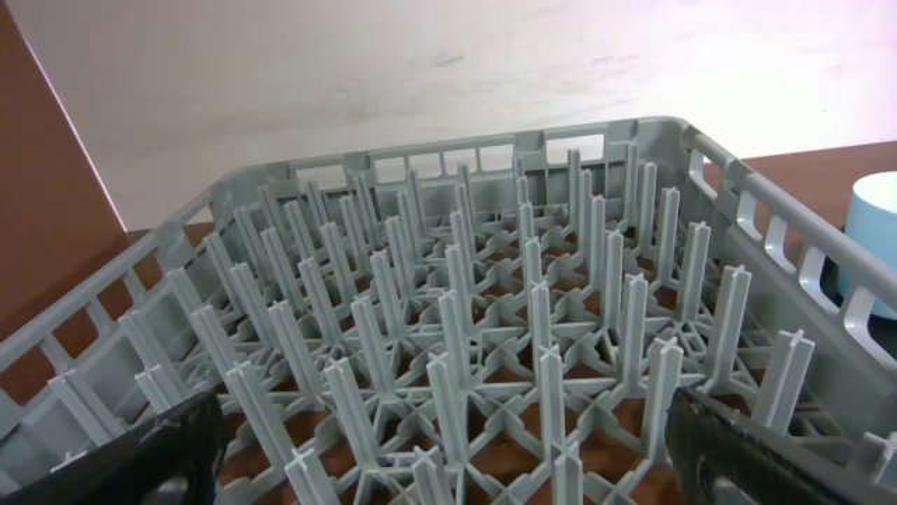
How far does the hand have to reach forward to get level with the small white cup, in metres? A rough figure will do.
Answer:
0.20
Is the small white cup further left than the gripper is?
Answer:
Nope
